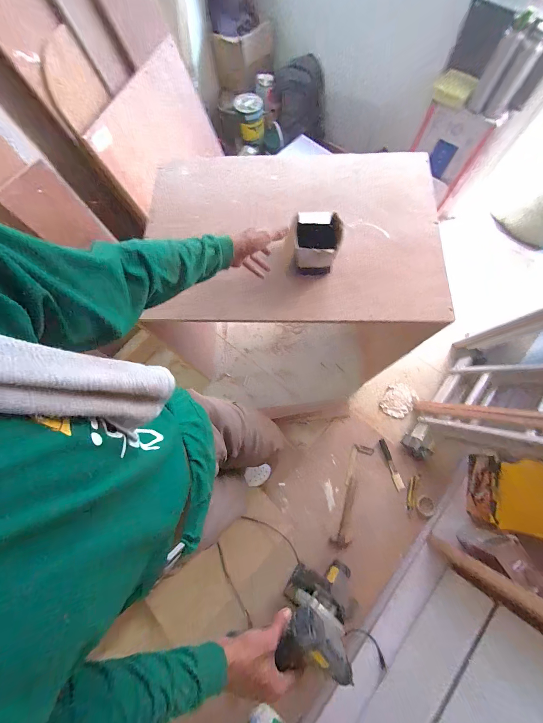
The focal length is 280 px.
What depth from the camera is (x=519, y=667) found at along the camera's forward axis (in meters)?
0.770

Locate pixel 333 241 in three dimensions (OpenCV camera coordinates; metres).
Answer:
(0.153, -0.297, 0.682)

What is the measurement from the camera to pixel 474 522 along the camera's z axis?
3.860 feet

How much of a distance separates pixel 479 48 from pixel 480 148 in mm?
368

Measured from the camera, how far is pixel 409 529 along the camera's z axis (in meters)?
1.264

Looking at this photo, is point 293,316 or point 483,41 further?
point 483,41

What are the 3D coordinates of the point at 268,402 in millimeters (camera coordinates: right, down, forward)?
(-16, 222, 1507)

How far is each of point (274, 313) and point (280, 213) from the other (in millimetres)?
403

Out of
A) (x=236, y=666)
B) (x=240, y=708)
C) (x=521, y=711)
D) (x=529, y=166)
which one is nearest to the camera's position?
(x=236, y=666)

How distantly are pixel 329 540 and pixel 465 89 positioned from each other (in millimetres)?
2017

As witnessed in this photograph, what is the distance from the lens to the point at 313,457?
1448mm

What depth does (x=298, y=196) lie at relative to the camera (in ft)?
2.935

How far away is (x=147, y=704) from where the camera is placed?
1.137ft

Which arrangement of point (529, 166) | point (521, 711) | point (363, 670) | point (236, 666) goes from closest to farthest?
1. point (236, 666)
2. point (521, 711)
3. point (363, 670)
4. point (529, 166)

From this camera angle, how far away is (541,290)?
1.585 meters

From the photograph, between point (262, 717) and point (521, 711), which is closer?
point (521, 711)

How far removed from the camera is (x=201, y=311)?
2.566 ft

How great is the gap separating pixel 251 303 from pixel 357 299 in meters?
0.295

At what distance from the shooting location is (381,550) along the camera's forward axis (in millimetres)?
1258

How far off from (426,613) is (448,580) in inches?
5.91

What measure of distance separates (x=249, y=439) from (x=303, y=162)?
2.935 feet

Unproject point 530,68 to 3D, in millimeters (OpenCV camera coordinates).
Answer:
(1026, -1159, 1096)

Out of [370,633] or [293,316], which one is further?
[370,633]
